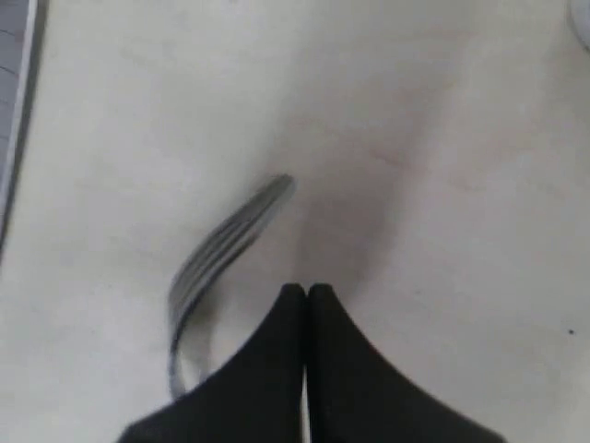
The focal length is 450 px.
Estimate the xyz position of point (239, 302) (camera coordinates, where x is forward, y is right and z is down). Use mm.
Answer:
(129, -16, 28)

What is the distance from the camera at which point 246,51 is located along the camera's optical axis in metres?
0.117

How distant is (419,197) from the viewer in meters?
0.128

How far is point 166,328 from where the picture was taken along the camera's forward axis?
12.9 cm

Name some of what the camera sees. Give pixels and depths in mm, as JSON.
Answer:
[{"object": "fork", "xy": [221, 245], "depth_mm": 125}]

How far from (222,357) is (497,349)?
8.3cm

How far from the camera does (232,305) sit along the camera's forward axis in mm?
129

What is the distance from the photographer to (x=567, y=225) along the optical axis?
0.438 ft

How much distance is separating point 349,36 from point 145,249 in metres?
0.079

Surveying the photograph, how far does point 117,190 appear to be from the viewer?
121 mm

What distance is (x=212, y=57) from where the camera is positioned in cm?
11.7

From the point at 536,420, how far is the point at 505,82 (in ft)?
0.344

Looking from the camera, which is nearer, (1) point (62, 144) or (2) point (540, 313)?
(1) point (62, 144)

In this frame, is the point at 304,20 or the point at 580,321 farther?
the point at 580,321

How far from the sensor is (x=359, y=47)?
0.119 meters

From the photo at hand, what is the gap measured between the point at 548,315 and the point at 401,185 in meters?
0.061

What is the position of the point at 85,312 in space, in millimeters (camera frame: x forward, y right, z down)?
(126, -57, 30)
